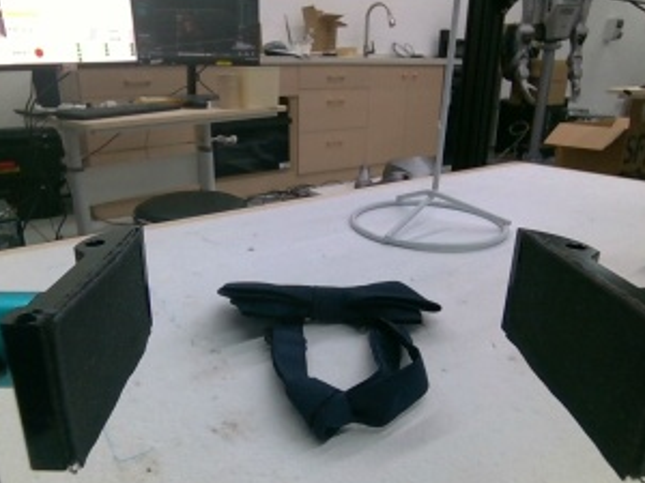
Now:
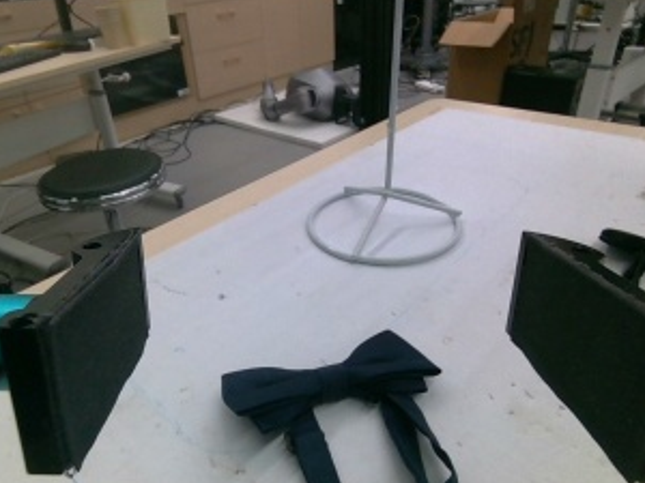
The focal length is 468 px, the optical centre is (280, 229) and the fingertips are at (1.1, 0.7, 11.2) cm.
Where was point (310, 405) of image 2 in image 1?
[300, 315]
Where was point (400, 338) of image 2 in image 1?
[407, 286]
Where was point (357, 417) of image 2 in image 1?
[346, 337]
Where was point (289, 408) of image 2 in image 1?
[275, 305]
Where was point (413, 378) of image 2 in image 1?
[409, 309]
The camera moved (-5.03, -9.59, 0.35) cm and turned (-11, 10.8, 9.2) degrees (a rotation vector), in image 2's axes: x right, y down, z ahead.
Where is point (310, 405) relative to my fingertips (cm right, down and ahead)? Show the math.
Same point in image 1: (300, 315)
Lens distortion: small
With the camera's turn undone = (300, 315) rotated by (11, -10.8, -9.2) degrees = (218, 227)
Shift in y = 227 - 405 = -178 px
Pixels from centre = 227 - 229 = -2 px
Depth = (focal length × move down - pixels from centre × move ahead) / shift = (468 × (-9.59) - (-2) × 0.35) / (-178) = (-4488.12 - (-0.7)) / (-178) = -4487.42 / (-178) = 25.2 cm
Right of the camera = (x - centre x) × depth / focal length = (310 - 280) × 25.2 / 468 = 1.6 cm
Down from the camera = (y - centre y) × depth / focal length = (405 - 229) × 25.2 / 468 = 9.5 cm
From the fingertips = (right, down, depth) - fingertips = (1.6, 9.5, 25.2) - (1.1, 0.7, 11.2) = (0.5, 8.8, 14.0) cm
Between the fingers? no
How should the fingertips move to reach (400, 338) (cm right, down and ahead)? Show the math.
Same point in image 1: (407, 286)
Lens distortion: small
With the camera's turn undone = (407, 286) rotated by (11, -10.8, -9.2) degrees = (316, 182)
Shift in y = 182 - 338 = -156 px
Pixels from centre = 182 - 229 = -47 px
Depth = (focal length × move down - pixels from centre × move ahead) / shift = (468 × (-9.59) - (-47) × 0.35) / (-156) = (-4488.12 - (-16.45)) / (-156) = -4471.67 / (-156) = 28.7 cm
Right of the camera = (x - centre x) × depth / focal length = (400 - 280) × 28.7 / 468 = 7.4 cm
Down from the camera = (y - centre y) × depth / focal length = (338 - 229) × 28.7 / 468 = 6.7 cm
From the fingertips = (right, down, depth) - fingertips = (7.4, 6.7, 28.7) - (1.1, 0.7, 11.2) = (6.3, 6.0, 17.5) cm
Between the fingers? no
